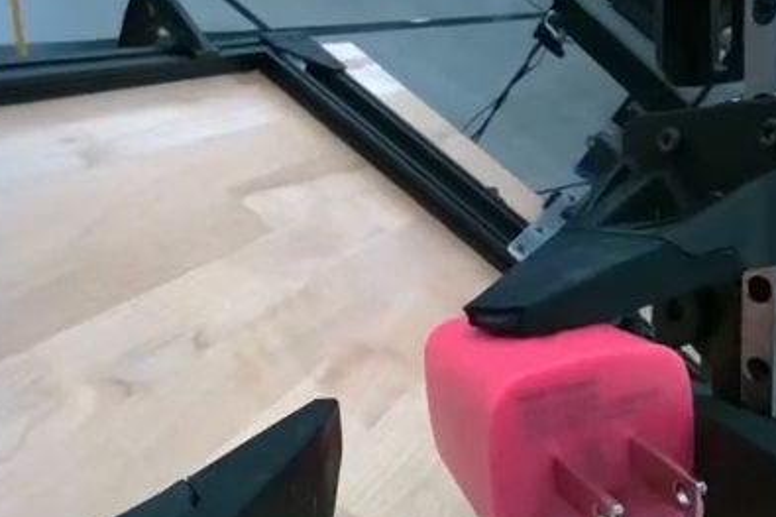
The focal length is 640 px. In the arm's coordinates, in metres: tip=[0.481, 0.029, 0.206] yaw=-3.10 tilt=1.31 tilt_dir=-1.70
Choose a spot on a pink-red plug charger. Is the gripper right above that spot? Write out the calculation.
Pink-red plug charger: pixel (556, 435)
Where the gripper would land: (506, 419)
Gap right in the picture ≈ 0.001 m
Gap up in the picture ≈ -0.011 m
Picture right, in the arm's axes = (cos(yaw), sin(yaw)) = (cos(-3.10), sin(-3.10)) = (-0.999, -0.042)
Picture up, in the arm's axes = (-sin(yaw), cos(yaw)) = (0.042, -0.999)
Move = gap right * picture right + gap up * picture up = 0.001 * (-0.999, -0.042) + (-0.011) * (0.042, -0.999) = (-0.001, 0.011) m
Goal = tip + move = (0.481, 0.029) + (-0.001, 0.011) = (0.480, 0.040) m
Length of the move = sqrt((-0.001)^2 + 0.011^2) = 0.011 m
Lined up (within 0.02 m)? 0.011 < 0.02, so yes
